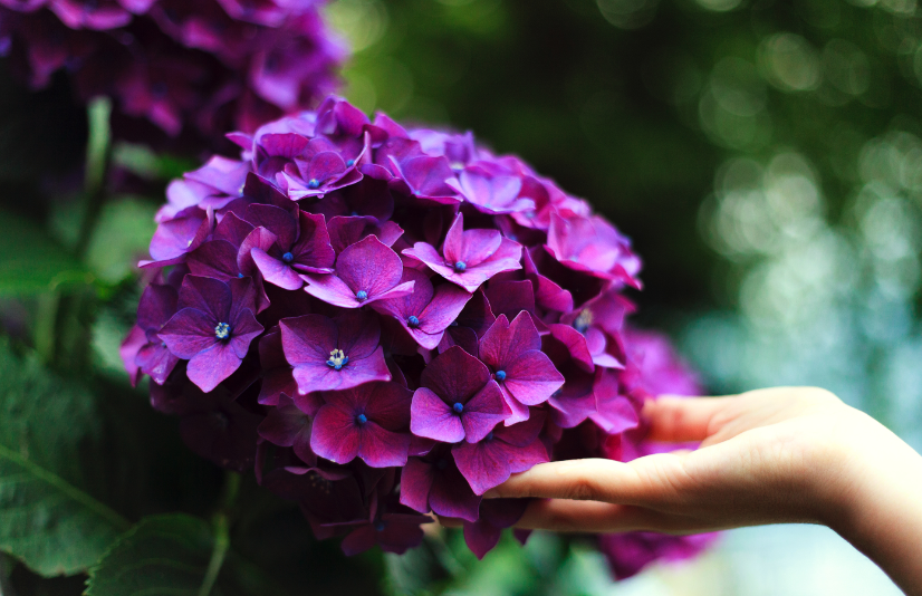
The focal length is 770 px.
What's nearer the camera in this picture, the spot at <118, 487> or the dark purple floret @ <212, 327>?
the dark purple floret @ <212, 327>
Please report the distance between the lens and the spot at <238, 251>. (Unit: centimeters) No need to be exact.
~27 cm
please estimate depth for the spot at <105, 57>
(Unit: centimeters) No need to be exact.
~37 cm
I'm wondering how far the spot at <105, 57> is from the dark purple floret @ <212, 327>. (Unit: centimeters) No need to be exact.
~19 cm
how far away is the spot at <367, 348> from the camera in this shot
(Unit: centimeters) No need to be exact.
~25 cm
